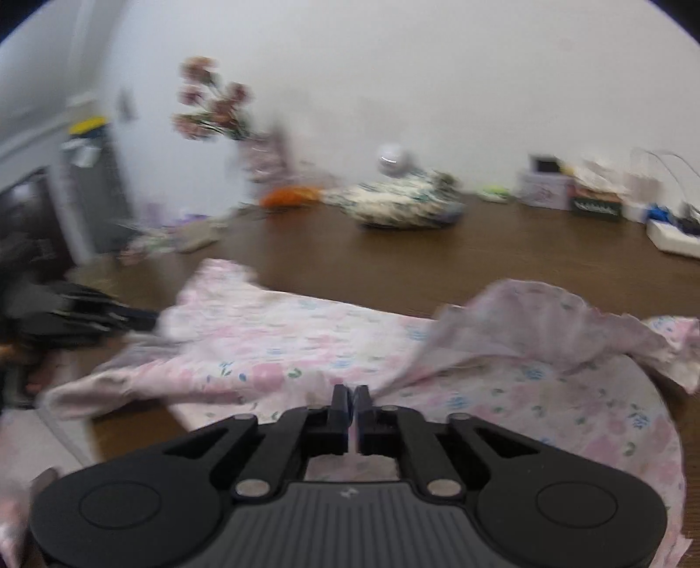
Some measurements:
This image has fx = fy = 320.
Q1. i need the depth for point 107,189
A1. 2364 millimeters

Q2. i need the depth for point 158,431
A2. 227 millimeters

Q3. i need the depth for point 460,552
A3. 38 millimeters

